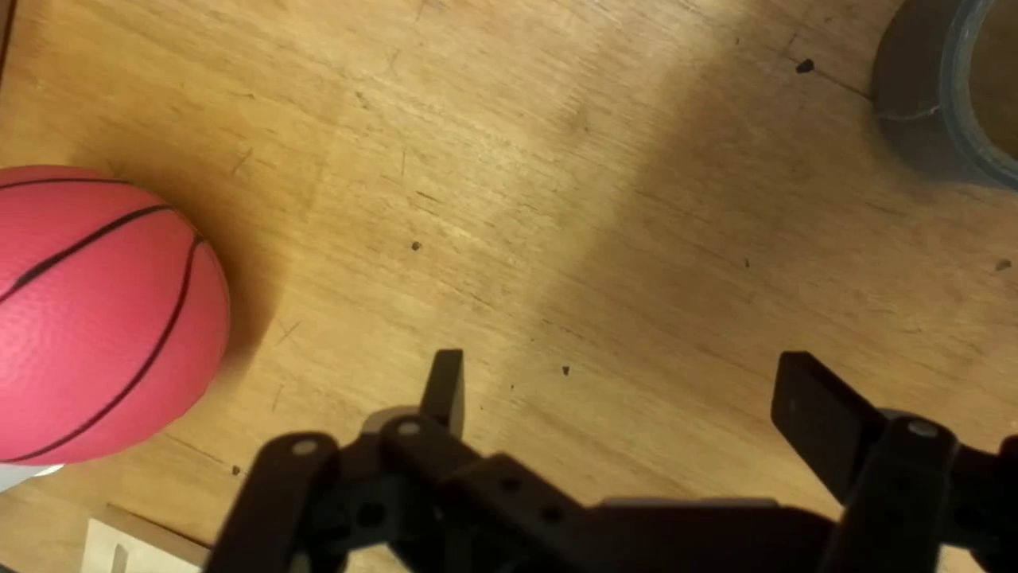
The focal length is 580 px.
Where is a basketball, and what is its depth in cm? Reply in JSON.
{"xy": [103, 318], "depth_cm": 20.0}
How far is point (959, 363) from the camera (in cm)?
25.3
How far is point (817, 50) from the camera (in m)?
0.23
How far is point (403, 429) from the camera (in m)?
0.11
